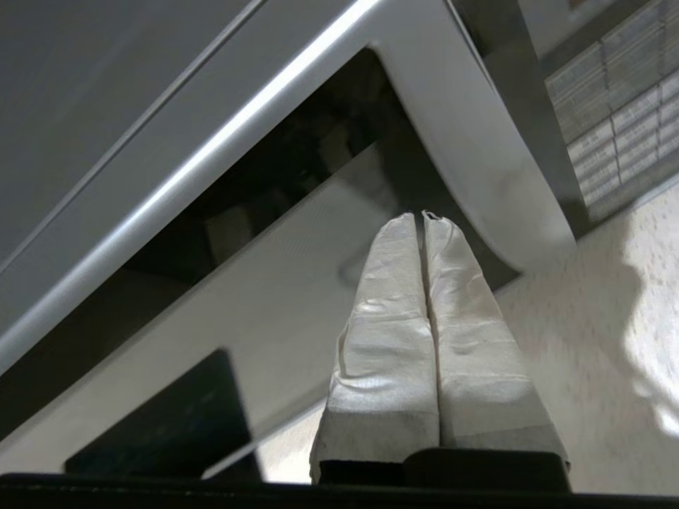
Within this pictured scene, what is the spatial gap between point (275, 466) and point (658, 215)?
1.226 ft

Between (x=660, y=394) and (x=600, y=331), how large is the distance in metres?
0.05

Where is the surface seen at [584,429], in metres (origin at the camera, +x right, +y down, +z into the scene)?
(0.166, 0.118, 0.295)

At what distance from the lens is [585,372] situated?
303mm

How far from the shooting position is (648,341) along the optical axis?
11.25 inches

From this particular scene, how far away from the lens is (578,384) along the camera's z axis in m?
0.30

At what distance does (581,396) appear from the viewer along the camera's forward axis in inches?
11.84

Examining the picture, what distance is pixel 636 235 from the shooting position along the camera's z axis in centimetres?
30.6

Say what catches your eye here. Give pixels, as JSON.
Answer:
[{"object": "keypad", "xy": [634, 119]}]

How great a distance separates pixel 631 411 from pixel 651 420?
1.1cm

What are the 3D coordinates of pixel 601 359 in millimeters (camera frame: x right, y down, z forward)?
(180, 72, 300)

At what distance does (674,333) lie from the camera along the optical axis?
279mm

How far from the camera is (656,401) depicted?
27.6cm

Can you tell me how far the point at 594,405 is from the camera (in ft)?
0.97
